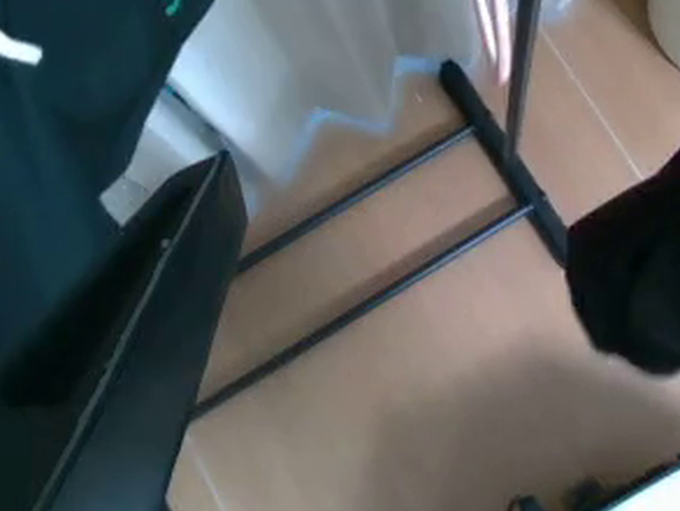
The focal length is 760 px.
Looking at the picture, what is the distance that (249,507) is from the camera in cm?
121.0

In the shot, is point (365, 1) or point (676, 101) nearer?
point (365, 1)

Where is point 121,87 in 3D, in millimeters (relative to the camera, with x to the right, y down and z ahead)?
(-160, -127, 597)

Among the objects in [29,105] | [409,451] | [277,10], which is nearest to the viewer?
[29,105]

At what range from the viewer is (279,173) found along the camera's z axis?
49.42 inches

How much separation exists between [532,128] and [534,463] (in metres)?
0.535

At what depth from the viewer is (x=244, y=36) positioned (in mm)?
924

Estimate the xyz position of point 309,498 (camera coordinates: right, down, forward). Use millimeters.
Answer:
(-40, 362, 1195)

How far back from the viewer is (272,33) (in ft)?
3.185

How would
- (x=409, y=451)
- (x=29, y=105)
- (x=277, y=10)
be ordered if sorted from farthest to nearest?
(x=409, y=451)
(x=277, y=10)
(x=29, y=105)

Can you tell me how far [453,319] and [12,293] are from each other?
0.778 meters

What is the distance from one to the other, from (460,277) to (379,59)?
0.363m

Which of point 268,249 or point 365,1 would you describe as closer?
point 365,1

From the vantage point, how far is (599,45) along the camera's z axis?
1.240m

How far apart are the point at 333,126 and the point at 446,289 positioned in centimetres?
33.9

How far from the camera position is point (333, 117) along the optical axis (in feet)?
4.211

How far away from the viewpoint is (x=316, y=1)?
0.841m

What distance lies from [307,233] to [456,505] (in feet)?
1.584

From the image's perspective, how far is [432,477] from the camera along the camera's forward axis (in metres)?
1.165

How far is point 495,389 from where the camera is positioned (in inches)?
46.05

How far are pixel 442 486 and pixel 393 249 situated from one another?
37.2 cm

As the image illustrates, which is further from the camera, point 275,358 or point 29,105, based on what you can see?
point 275,358

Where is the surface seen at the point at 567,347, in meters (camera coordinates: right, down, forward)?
(0.354, 0.142, 1.160)
